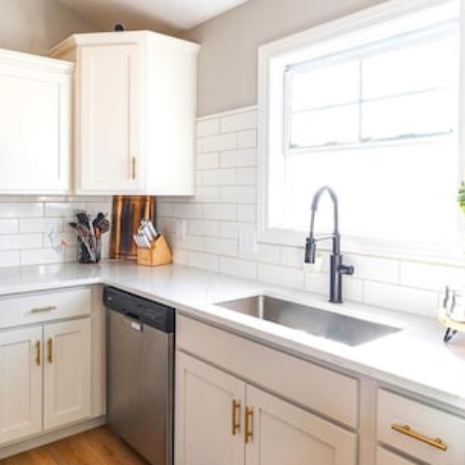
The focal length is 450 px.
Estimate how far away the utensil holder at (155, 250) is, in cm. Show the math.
Opposite edges: (136, 250), (171, 250)
Actual size ≈ 22.6 cm
Apparent size = 171 − 136 = 35 px
Depth = focal length × actual size / apparent size = 450 × 22.6 / 35 = 290.6 cm
